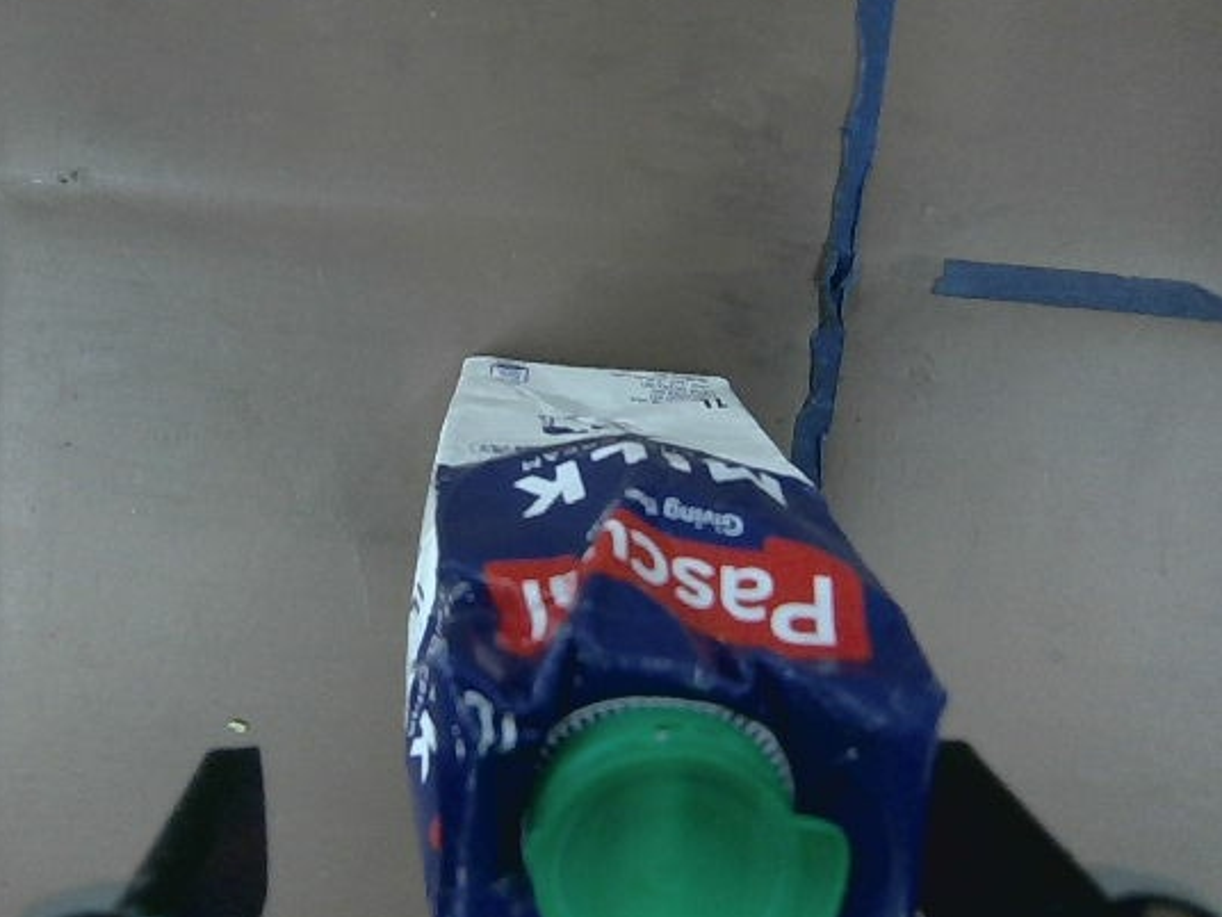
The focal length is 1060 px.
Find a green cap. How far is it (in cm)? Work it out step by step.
Position in the image: (666, 829)
Endpoints: (530, 815), (801, 815)
Apparent size = 801 - 530 = 271 px
Actual size ~ 2.9 cm
Depth = focal length * actual size / apparent size = 1060 * 2.9 / 271 = 11.3 cm
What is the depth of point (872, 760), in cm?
11.9
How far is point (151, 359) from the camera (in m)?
0.298
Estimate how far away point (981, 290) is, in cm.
29.0
